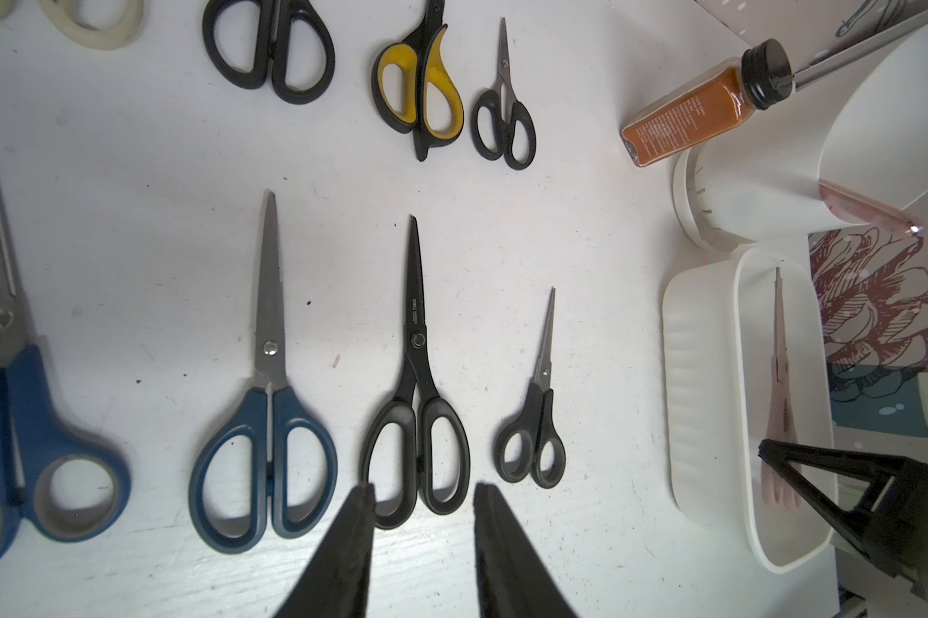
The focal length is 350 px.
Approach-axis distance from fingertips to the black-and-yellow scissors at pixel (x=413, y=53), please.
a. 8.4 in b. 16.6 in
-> a
